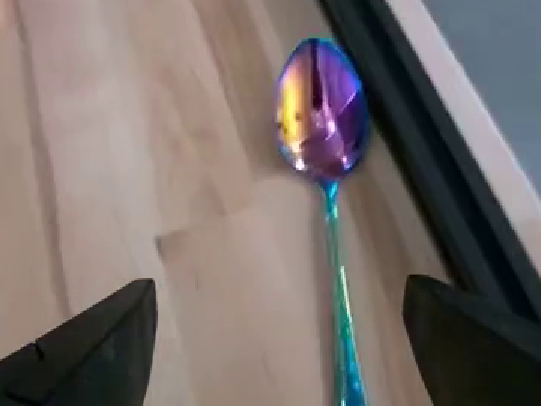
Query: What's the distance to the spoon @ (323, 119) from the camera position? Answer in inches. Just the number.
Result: 7.3
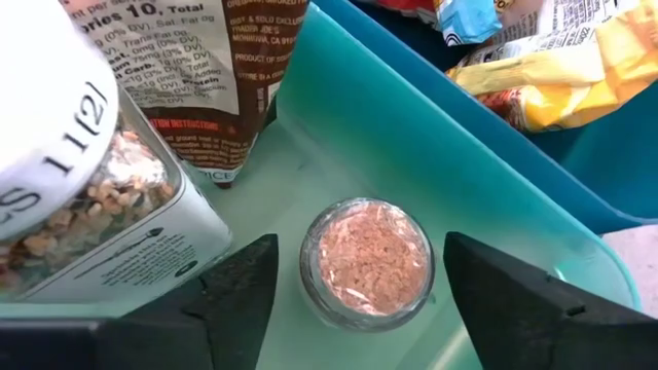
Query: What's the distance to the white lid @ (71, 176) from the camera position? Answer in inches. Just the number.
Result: 2.0
